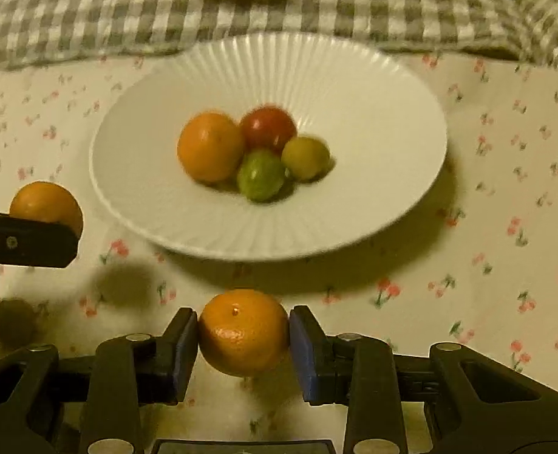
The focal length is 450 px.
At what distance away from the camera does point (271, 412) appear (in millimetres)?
187

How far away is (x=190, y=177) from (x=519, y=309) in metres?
0.203

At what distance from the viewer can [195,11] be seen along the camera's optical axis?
14.92 inches

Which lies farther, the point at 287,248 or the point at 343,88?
the point at 343,88

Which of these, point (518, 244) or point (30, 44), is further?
point (30, 44)

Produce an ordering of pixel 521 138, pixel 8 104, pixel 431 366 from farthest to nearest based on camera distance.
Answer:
pixel 8 104
pixel 521 138
pixel 431 366

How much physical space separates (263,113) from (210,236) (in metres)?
0.094

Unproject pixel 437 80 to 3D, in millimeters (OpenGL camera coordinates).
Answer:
(126, 113, -327)

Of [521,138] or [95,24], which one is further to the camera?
[95,24]

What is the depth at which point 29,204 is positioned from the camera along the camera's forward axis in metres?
0.171

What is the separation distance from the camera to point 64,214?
0.178m

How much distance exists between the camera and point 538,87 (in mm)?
312

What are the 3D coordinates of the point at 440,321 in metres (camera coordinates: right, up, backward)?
(0.080, -0.047, -0.211)

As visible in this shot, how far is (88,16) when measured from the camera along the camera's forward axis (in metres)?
0.393

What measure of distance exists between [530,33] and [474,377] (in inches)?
15.69

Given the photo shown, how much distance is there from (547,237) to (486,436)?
220mm

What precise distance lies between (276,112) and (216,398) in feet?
0.552

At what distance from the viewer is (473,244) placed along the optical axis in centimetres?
23.9

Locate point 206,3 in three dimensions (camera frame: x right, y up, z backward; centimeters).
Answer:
(-6.5, 20.6, -38.0)

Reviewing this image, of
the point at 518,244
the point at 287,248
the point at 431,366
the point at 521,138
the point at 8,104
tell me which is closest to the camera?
the point at 431,366

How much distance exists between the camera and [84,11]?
39.5cm

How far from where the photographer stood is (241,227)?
0.758 ft

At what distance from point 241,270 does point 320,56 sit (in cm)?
17.5
